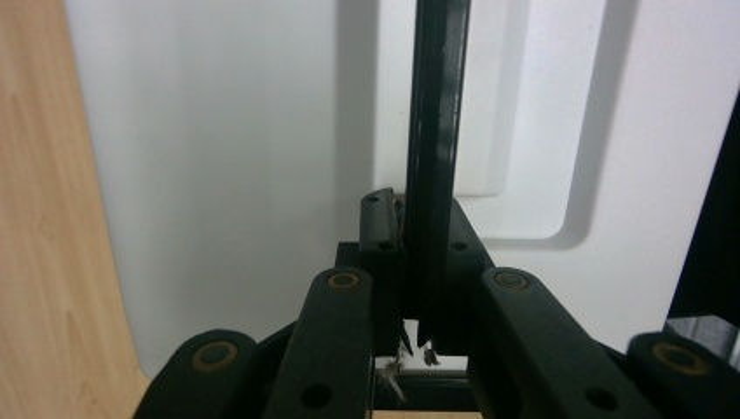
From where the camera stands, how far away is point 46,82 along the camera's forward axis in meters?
0.274

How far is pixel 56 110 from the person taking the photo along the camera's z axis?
27.9 centimetres

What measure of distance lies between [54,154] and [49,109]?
0.034 m

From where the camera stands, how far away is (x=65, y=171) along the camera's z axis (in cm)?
29.1

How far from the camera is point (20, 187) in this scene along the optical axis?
295mm

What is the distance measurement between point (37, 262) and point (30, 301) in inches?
1.51

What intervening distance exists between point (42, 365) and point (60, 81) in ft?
0.834

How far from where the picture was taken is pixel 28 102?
277mm

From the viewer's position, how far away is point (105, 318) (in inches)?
12.84

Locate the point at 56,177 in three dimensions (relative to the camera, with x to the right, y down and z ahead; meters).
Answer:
(-0.244, -0.025, 0.292)

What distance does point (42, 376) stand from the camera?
0.344m

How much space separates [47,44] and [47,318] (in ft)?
0.741

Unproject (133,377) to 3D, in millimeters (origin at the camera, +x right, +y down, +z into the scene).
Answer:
(-216, 153, 342)

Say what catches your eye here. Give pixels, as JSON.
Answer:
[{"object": "thin black handle bar", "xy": [431, 131]}, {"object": "white lid", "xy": [219, 131]}]

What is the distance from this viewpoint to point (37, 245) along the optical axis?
12.11 inches
